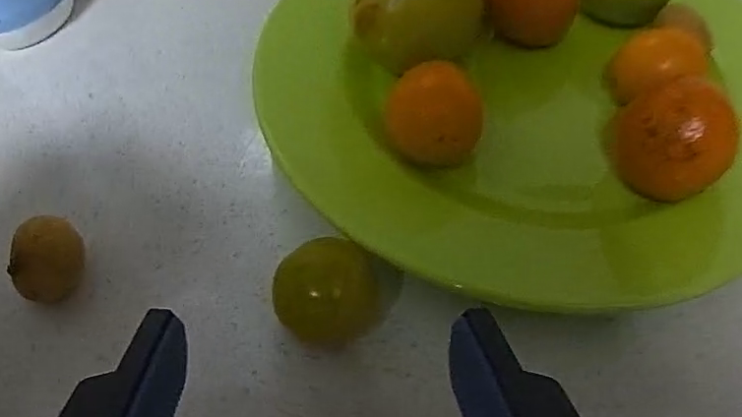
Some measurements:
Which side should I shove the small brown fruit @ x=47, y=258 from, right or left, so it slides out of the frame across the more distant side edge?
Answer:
left
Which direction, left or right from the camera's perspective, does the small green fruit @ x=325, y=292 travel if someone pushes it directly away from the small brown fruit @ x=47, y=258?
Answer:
right
